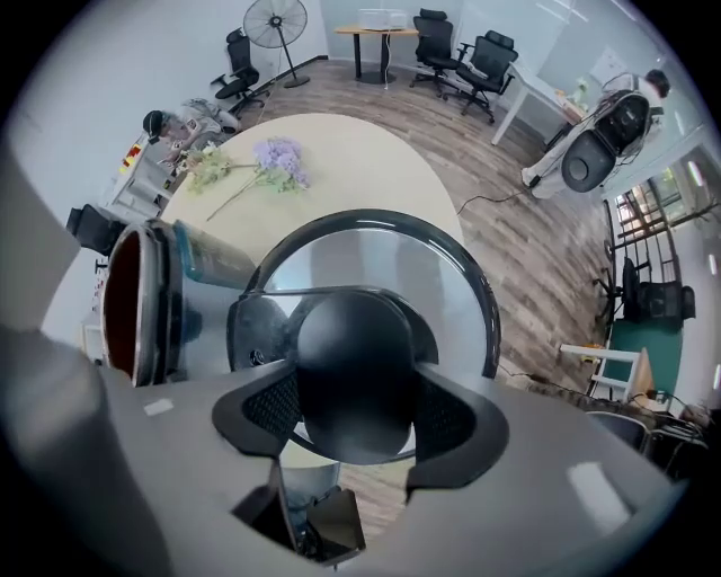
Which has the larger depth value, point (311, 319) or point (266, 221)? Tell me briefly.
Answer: point (266, 221)
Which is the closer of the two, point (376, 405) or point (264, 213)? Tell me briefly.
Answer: Point (376, 405) is closest.
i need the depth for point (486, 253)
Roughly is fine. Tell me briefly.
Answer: Roughly 107 cm.
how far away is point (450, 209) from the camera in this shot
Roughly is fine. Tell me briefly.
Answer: About 32 cm from the camera.
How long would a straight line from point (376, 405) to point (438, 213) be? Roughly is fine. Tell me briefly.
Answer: It comes to 36 cm.
